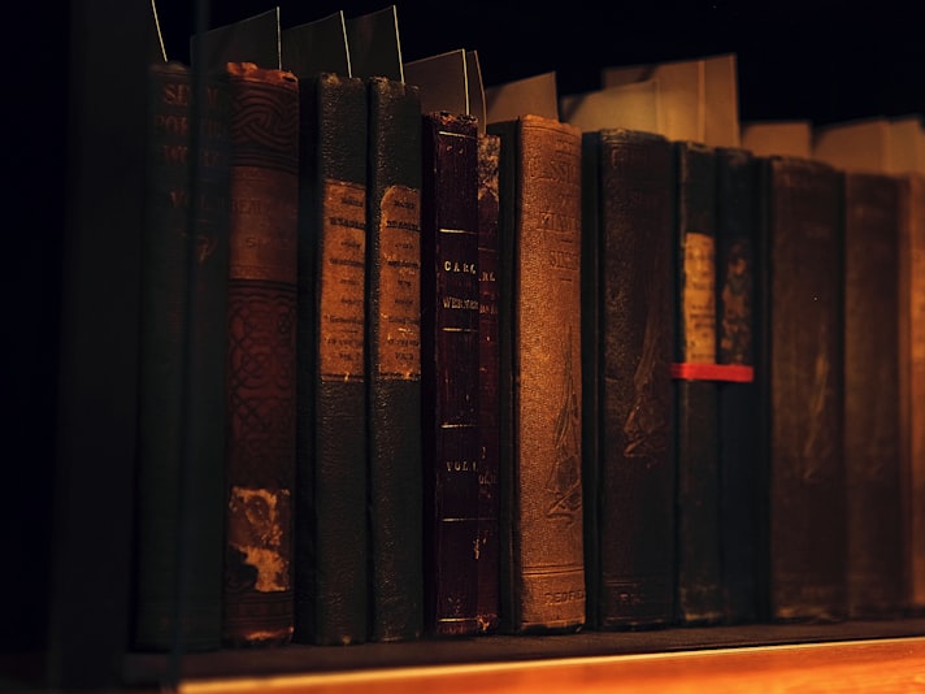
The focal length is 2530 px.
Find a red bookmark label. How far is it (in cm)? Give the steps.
Pixel: (713, 372)
Endpoints: (672, 371), (752, 374)
Size in pixels = √((752 − 672)² + (374 − 371)²) = 80 px
Real size ≈ 3.7 cm
Depth = focal length × real size ÷ size in pixels = 2530 × 3.7 ÷ 80 = 117.0 cm
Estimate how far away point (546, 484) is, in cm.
109.0
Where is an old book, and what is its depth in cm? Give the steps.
Pixel: (185, 364)
Endpoints: (174, 645), (185, 68)
Size in pixels = √((185 − 174)² + (645 − 68)²) = 577 px
Real size ≈ 22.3 cm
Depth = focal length × real size ÷ size in pixels = 2530 × 22.3 ÷ 577 = 97.8 cm
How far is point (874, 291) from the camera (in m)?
1.236
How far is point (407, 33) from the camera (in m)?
1.069
